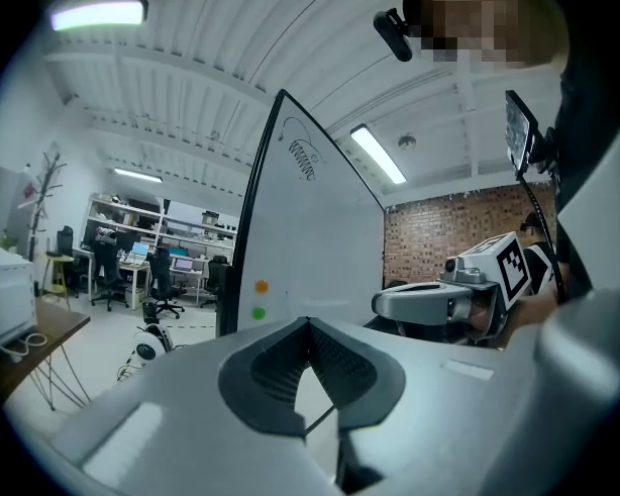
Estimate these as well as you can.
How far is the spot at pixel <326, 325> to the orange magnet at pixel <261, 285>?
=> 268 millimeters
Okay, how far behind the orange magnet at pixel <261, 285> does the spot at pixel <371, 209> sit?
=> 621 millimeters
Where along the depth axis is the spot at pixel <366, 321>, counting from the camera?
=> 878 millimeters
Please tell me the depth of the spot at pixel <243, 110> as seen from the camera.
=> 1390 millimeters
